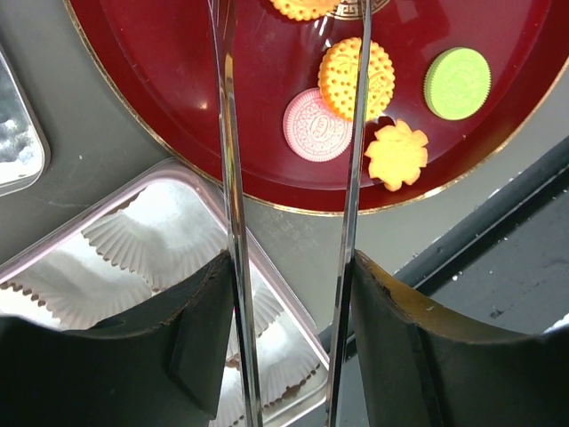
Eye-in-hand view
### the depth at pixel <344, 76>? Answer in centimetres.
Around 20.0 cm.

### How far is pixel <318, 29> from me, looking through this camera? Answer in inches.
8.0 in or so.

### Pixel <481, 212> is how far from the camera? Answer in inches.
The depth is 11.4 in.

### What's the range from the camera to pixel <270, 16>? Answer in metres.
Depth: 0.198 m.

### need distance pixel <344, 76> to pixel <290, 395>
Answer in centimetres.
They're about 21.8 cm apart.

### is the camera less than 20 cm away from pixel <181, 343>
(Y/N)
Y

